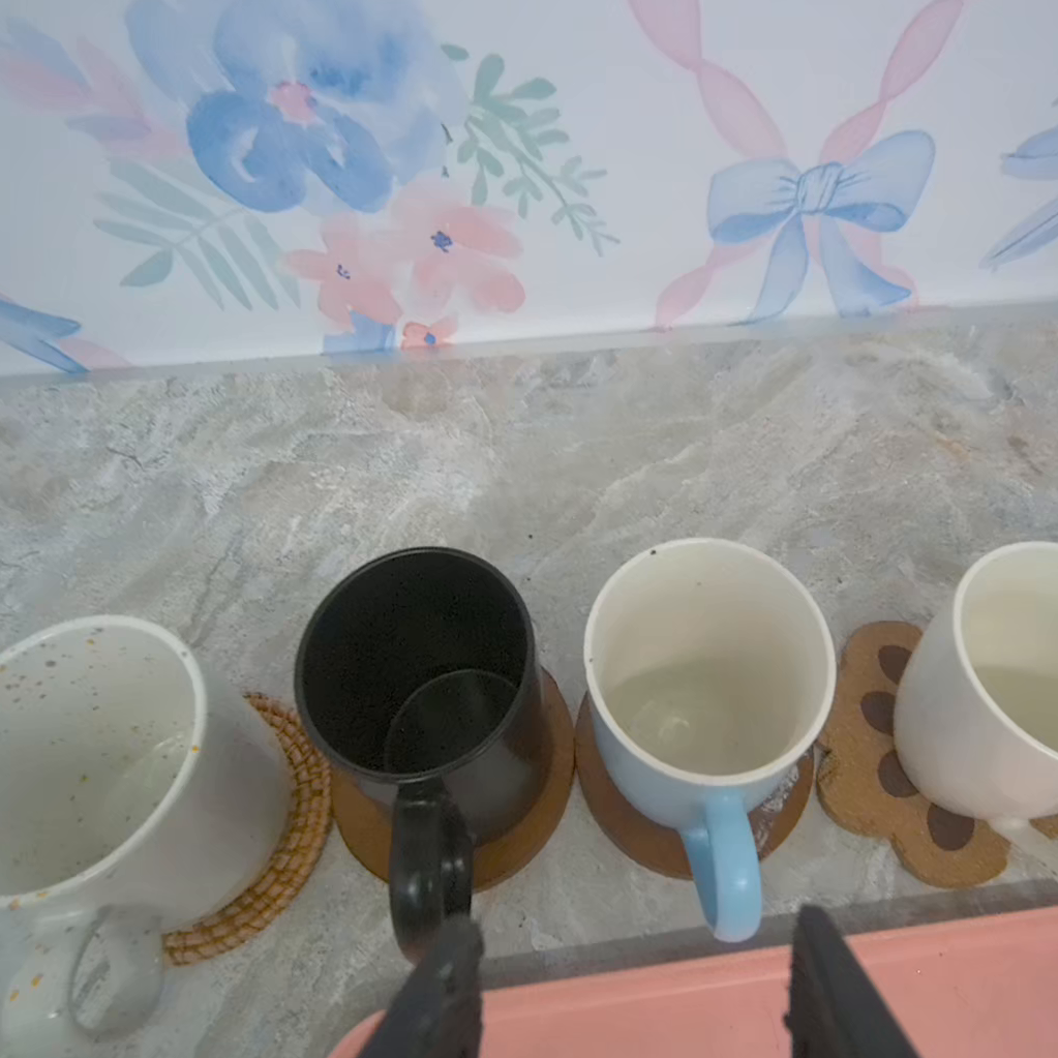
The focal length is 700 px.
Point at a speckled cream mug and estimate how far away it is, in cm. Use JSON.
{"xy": [97, 777], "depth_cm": 29.1}
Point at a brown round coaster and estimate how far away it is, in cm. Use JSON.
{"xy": [505, 854], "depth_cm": 29.2}
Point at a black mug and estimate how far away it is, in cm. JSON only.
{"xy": [415, 660], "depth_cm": 29.8}
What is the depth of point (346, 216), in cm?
41.5
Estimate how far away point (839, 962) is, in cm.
8.2
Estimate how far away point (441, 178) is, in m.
0.40
